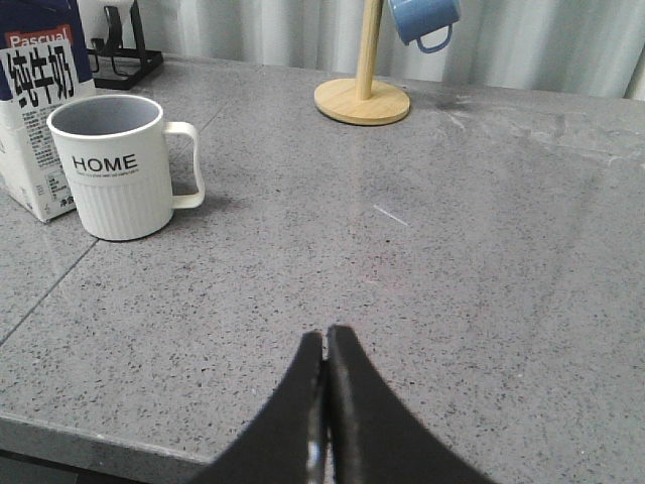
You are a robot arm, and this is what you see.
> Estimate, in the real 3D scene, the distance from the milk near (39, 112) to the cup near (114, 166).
8.4 centimeters.
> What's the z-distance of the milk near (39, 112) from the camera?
39.3 centimeters.
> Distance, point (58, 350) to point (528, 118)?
59.2 centimeters.
